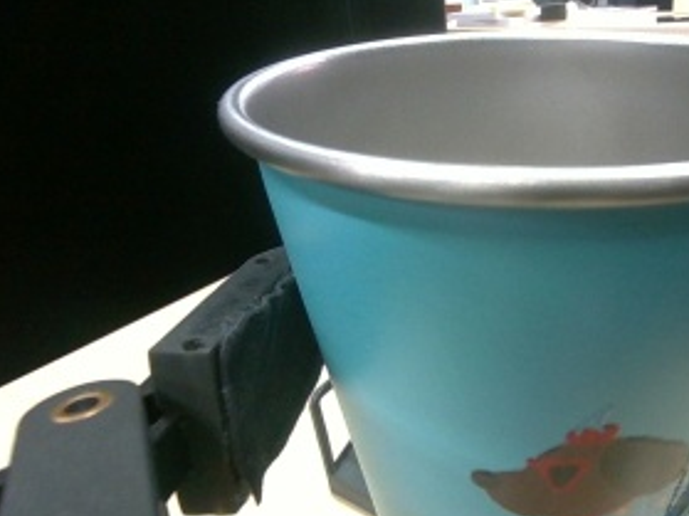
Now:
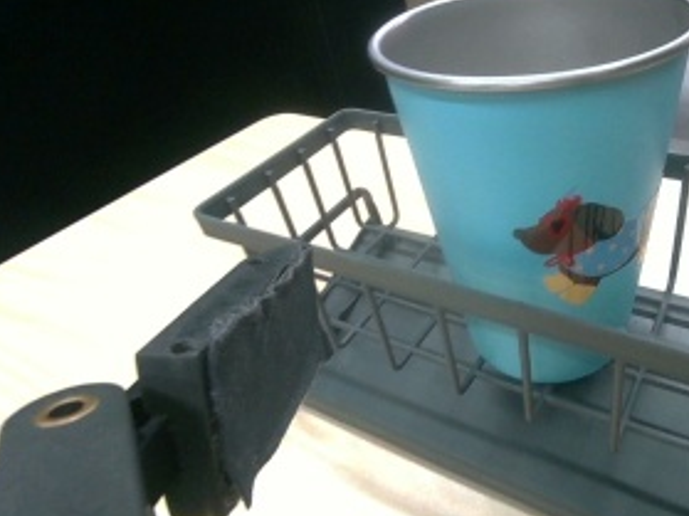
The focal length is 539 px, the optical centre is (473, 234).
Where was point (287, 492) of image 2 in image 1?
out of view
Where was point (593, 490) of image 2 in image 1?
out of view
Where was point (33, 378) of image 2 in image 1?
hidden
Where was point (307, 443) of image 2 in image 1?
out of view
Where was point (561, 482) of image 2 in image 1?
out of view
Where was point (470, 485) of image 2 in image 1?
out of view
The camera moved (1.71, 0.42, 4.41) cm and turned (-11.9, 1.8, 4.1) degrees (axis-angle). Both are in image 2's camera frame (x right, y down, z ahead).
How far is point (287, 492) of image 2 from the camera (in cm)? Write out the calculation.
In image 1: out of view, so can't triangulate
Depth ≈ 21.5 cm
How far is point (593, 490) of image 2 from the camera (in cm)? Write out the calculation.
In image 1: out of view, so can't triangulate
Depth ≈ 18.6 cm
